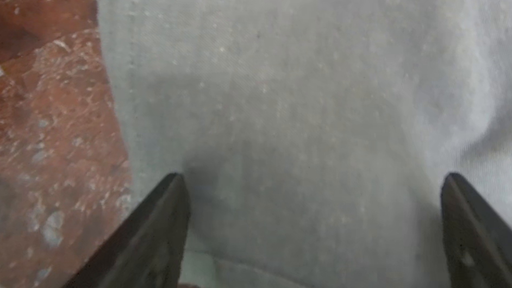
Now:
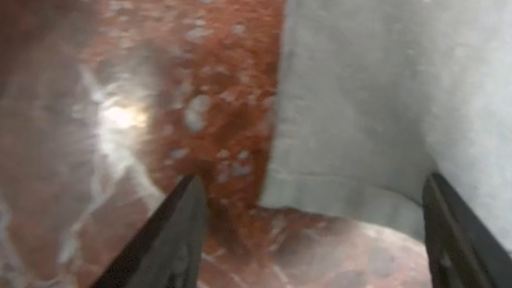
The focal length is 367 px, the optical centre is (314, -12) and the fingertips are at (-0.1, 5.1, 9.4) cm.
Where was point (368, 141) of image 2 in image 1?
[217, 217]
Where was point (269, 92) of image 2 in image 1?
[118, 192]
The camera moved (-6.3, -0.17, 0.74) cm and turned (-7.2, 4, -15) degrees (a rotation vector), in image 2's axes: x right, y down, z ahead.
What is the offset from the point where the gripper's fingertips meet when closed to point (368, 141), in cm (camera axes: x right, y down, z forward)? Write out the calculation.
In image 1: (217, 217)
Lens distortion: small
With the camera's turn undone = (217, 217) rotated by (7.2, -4, 15) degrees = (148, 129)
Shift in x = 148 - 368 = -220 px
Pixels from centre = 148 - 314 = -166 px
Depth = (focal length × move right - pixels from centre × move ahead) / shift = (367 × (-6.3) - (-166) × 0.74) / (-220) = (-2312.1 - (-122.84)) / (-220) = -2189.26 / (-220) = 10.0 cm
Right of the camera ≈ 1.5 cm
Down from the camera ≈ 3.9 cm
From the fingertips = (right, down, depth) - fingertips = (1.5, 3.9, 10.0) - (-0.1, 5.1, 9.4) = (1.6, -1.2, 0.6) cm
If I closed now, would that point be between the fingertips? maybe
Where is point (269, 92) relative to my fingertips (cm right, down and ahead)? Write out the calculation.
In image 1: (118, 192)
Lens distortion: small
With the camera's turn undone = (118, 192) rotated by (7.2, -4, 15) degrees = (54, 84)
Shift in x = 54 - 269 = -215 px
Pixels from centre = 54 - 314 = -260 px
Depth = (focal length × move right - pixels from centre × move ahead) / shift = (367 × (-6.3) - (-260) × 0.74) / (-215) = (-2312.1 - (-192.4)) / (-215) = -2119.7 / (-215) = 9.9 cm
Right of the camera ≈ -1.2 cm
Down from the camera ≈ 2.6 cm
From the fingertips = (right, down, depth) - fingertips = (-1.2, 2.6, 9.9) - (-0.1, 5.1, 9.4) = (-1.1, -2.5, 0.5) cm
If I closed now, would that point be between the fingertips? no
